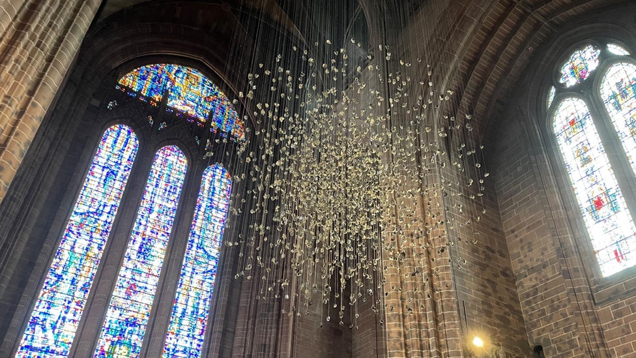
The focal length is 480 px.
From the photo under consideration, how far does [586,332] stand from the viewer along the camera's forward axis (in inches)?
294

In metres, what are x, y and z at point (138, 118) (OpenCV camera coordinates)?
(-4.41, -1.49, 11.88)

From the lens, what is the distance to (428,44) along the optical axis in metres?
9.88

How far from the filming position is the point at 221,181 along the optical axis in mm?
12344

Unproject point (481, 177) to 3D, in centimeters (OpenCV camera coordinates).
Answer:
(341, -4, 1006)

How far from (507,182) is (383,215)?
3.75 metres

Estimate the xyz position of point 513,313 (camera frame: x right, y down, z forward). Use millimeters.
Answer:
(3440, 2378, 8523)

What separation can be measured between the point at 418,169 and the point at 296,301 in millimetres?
3663

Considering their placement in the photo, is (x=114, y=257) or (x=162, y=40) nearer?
(x=114, y=257)

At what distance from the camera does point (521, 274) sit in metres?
8.96

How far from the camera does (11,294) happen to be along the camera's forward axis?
27.9 ft

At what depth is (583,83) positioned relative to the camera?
9258 millimetres

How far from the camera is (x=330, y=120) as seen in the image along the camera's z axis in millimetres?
8102

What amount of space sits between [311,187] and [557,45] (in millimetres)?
6204

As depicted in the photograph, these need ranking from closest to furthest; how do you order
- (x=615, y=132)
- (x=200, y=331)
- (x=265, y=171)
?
(x=615, y=132), (x=200, y=331), (x=265, y=171)

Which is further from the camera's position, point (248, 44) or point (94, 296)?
point (248, 44)

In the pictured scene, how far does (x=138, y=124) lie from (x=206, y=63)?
9.90 ft

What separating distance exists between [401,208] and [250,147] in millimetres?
5387

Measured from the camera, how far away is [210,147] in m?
12.4

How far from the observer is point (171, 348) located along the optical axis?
951cm

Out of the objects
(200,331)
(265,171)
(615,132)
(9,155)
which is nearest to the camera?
(9,155)

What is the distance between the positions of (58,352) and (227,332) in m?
3.12

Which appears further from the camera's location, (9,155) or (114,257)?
(114,257)
